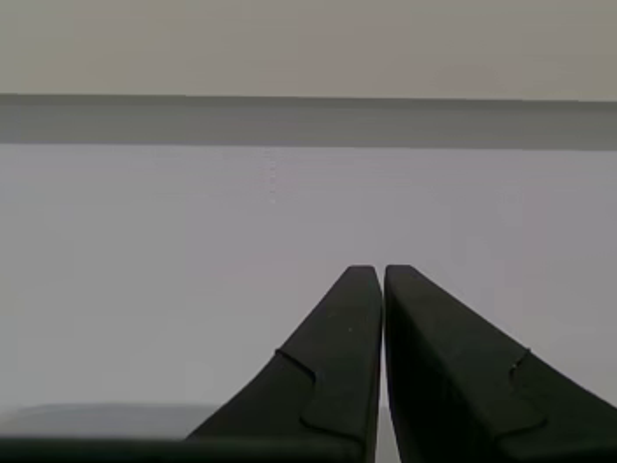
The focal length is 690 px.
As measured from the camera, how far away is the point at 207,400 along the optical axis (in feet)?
2.035

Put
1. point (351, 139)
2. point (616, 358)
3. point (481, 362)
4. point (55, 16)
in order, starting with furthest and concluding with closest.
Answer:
point (616, 358) → point (351, 139) → point (55, 16) → point (481, 362)

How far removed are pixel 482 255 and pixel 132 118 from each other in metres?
0.297

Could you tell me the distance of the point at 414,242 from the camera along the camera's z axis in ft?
1.827

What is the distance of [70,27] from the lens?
0.451 m

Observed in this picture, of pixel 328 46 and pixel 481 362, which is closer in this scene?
pixel 481 362

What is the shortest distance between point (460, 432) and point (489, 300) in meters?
0.530

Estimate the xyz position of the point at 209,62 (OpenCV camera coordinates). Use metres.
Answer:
(-0.067, -0.115, 0.460)

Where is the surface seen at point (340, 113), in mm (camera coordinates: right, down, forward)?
(24, -89, 513)

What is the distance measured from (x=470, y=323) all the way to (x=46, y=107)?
492 mm

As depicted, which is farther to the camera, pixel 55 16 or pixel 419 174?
pixel 419 174

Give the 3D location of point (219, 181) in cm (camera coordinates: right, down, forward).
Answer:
(-6.9, -3.9, 53.6)

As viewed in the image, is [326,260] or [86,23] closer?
[86,23]

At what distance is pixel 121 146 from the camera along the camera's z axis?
524mm

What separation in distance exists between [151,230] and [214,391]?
6.33 inches

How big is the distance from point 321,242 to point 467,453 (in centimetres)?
49.1

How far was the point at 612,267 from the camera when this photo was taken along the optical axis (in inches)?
22.24

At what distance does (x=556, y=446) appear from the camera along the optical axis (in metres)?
0.056

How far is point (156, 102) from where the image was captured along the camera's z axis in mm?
509

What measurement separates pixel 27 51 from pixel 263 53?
0.527 feet

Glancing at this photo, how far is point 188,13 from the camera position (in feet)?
1.463

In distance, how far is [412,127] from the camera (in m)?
0.517

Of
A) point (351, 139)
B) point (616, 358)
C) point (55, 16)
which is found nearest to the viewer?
point (55, 16)
